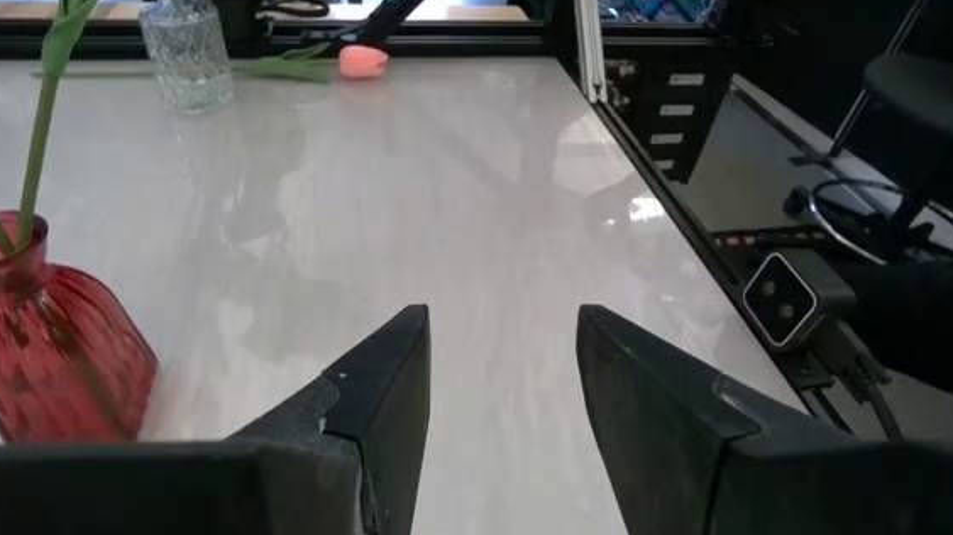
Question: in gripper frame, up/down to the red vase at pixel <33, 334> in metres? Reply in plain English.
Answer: About 0.056 m down.

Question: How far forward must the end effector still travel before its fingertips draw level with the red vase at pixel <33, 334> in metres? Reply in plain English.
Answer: Approximately 0.094 m.

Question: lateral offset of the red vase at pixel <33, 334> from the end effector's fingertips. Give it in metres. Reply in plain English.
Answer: Approximately 0.179 m left.

